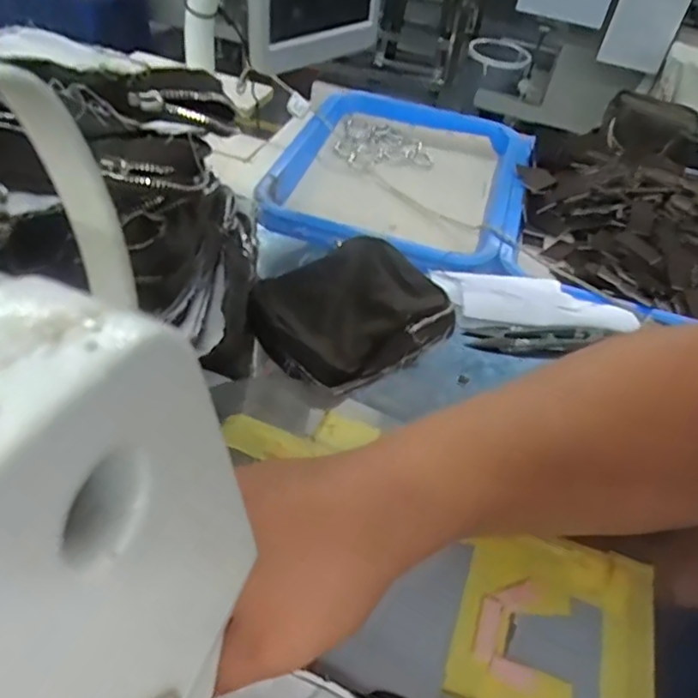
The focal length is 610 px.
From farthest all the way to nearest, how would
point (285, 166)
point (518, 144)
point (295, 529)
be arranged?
point (518, 144), point (285, 166), point (295, 529)

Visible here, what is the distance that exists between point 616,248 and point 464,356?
0.703ft

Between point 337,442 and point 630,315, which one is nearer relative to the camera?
point 337,442

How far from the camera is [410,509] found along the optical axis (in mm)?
237

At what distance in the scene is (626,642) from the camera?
297 millimetres

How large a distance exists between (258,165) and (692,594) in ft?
1.723

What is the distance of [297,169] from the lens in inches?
23.25

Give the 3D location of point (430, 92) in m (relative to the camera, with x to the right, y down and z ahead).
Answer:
(0.335, -1.061, 2.501)

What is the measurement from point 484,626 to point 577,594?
5.9cm

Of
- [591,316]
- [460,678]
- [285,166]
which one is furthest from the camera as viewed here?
[285,166]

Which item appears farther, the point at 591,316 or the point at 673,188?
the point at 673,188

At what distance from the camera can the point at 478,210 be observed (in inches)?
24.19

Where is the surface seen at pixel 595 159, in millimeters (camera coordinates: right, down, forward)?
(265, -203, 650)

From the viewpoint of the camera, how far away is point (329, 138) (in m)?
0.643

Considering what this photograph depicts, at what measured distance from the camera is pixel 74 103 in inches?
11.95

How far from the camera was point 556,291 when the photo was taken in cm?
47.3

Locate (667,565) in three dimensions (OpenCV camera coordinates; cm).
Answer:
(19.9, 13.5, 37.7)

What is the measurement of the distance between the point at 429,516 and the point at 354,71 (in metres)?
2.460

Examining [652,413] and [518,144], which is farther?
[518,144]

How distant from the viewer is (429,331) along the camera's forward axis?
0.435 meters

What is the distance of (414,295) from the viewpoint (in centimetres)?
46.0

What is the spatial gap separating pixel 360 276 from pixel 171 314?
6.52 inches

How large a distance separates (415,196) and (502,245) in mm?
127
